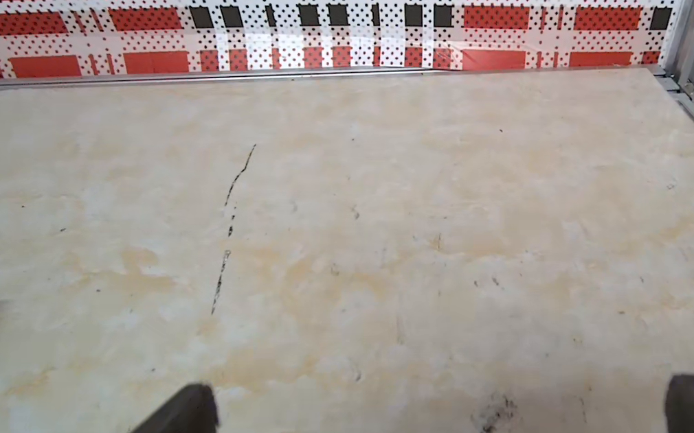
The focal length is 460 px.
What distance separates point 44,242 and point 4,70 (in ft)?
1.052

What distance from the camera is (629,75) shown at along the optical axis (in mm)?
414

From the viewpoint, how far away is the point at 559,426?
0.205 metres

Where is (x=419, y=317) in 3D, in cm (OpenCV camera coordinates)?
(4.2, 5.0, 25.6)

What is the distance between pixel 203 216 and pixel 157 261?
40mm

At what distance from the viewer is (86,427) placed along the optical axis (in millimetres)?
242

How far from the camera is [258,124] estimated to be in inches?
16.48

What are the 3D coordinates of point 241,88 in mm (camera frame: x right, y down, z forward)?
(-97, -117, 461)

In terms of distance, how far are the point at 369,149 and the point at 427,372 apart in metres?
0.189

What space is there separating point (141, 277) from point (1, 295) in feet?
0.241

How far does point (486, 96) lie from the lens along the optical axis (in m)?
0.415

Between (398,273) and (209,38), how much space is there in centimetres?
35.1

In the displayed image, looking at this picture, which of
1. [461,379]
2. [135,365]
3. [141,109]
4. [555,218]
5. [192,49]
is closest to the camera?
[461,379]

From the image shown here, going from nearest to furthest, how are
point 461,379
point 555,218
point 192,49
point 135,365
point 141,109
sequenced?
point 461,379
point 135,365
point 555,218
point 141,109
point 192,49

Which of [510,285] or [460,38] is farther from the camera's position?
[460,38]

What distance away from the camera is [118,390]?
253 mm

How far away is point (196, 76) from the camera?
0.504 metres

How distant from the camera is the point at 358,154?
14.59 inches

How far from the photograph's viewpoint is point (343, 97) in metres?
0.439

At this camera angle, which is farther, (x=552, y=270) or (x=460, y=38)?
(x=460, y=38)

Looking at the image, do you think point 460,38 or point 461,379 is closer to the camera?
point 461,379

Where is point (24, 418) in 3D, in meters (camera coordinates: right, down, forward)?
(-0.141, 0.083, 0.250)

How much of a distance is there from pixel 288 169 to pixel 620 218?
9.54 inches
